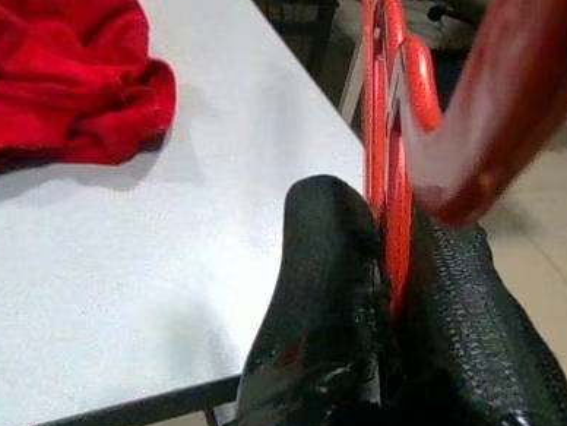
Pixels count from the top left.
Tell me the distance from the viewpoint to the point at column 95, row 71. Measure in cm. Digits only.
29.7
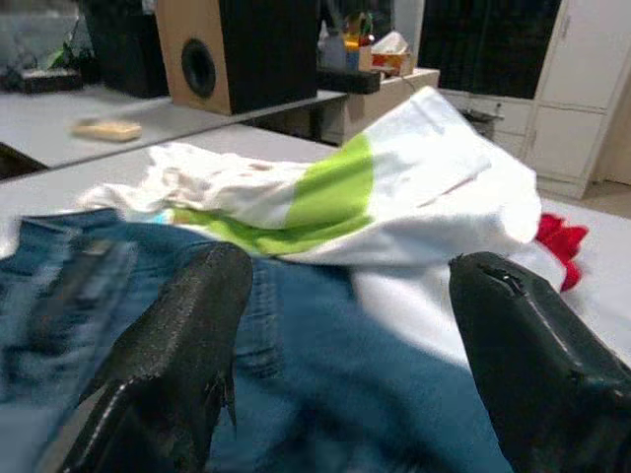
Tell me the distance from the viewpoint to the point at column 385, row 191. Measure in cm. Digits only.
28.9
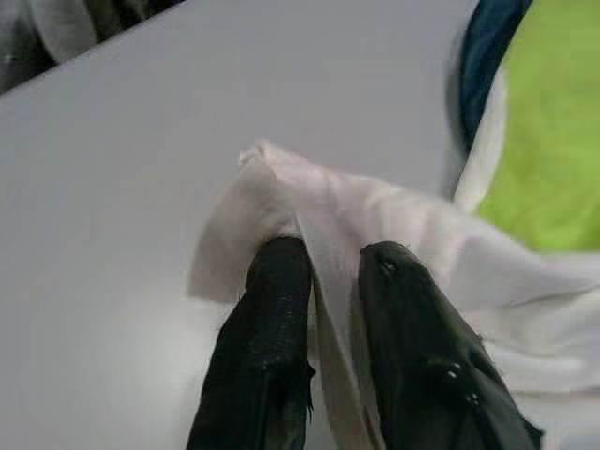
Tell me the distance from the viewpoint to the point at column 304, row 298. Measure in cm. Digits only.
7.1
